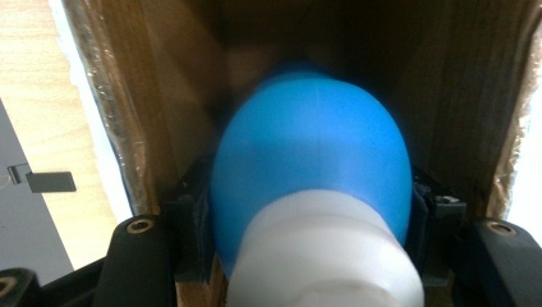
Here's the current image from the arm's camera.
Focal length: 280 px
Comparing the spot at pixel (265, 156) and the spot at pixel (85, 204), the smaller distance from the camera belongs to the spot at pixel (265, 156).
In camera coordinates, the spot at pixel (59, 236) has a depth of 30.8 centimeters.
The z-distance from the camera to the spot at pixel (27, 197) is 29.6 centimeters.
